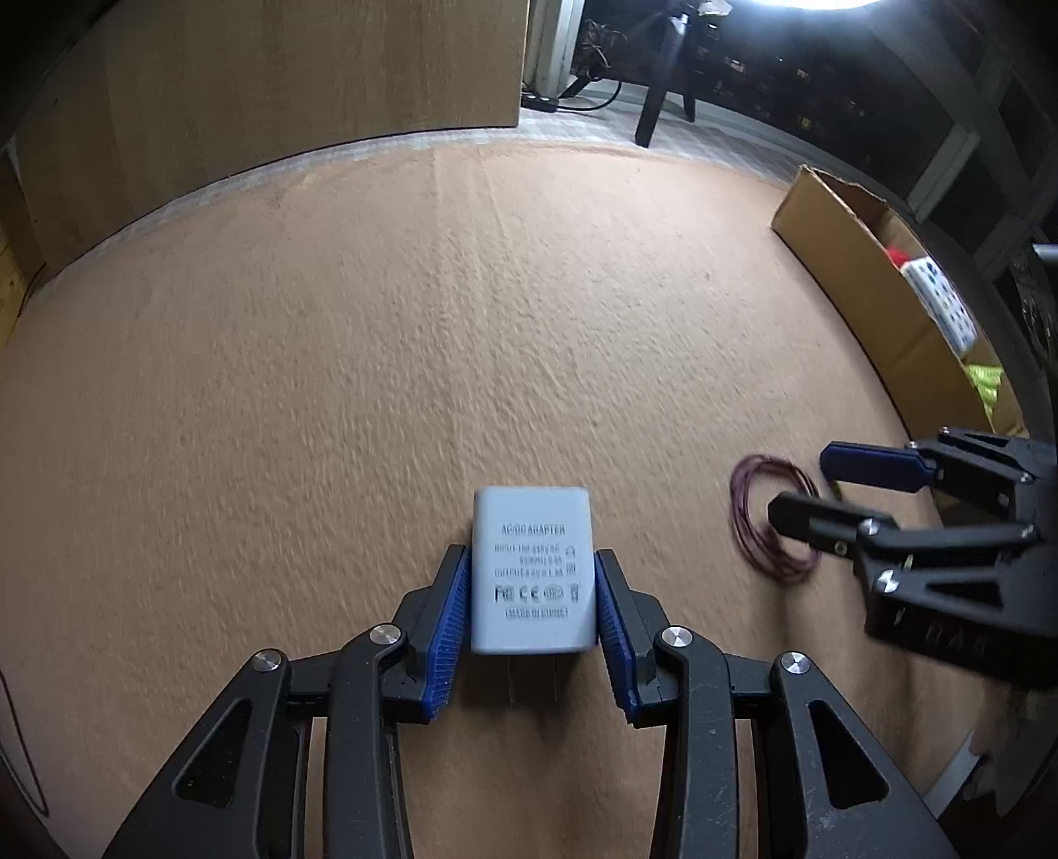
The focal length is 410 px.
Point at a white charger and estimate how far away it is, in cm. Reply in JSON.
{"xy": [530, 561], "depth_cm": 10.4}
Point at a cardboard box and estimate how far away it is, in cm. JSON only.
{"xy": [835, 224], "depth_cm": 18.4}
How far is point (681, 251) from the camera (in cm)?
20.8
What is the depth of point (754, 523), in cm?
14.3
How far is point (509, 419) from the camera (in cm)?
15.0
